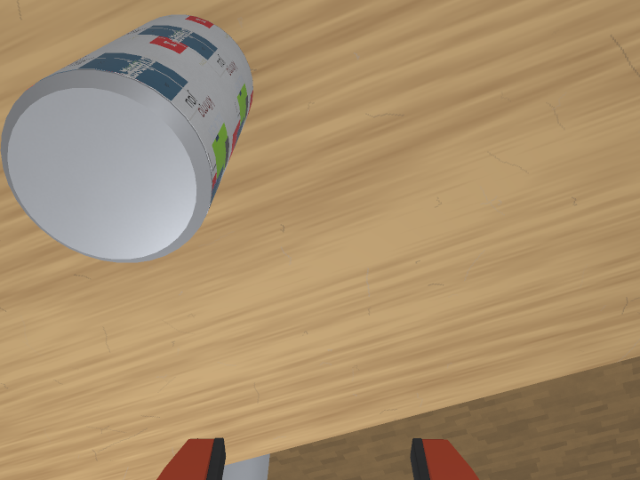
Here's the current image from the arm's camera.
Depth reading at the spot at pixel (155, 169)?
[A] 0.08 m
[B] 0.25 m
[C] 0.11 m
[D] 0.17 m
Answer:
D
Depth-wise, how much farther is the spot at pixel (279, 381) than the can at (130, 140)?
[A] 0.03 m
[B] 0.06 m
[C] 0.11 m
[D] 0.22 m
Answer:
D
Can you tell how far the spot at pixel (512, 115) is from the camera?
[A] 0.41 m
[B] 0.59 m
[C] 0.28 m
Answer:
C
Measure the straight-line distance from the can at (130, 140) to the spot at pixel (139, 284).
[A] 0.19 m
[B] 0.36 m
Answer:
A
Camera-to-spot at pixel (20, 310) range?
[A] 0.54 m
[B] 0.35 m
Answer:
B
Guess how far the spot at pixel (139, 284) is from the lens.
[A] 0.34 m
[B] 0.58 m
Answer:
A
Determine whether the spot at pixel (295, 220) or the spot at pixel (575, 448) is closer to the camera.
[A] the spot at pixel (295, 220)
[B] the spot at pixel (575, 448)
Answer:
A
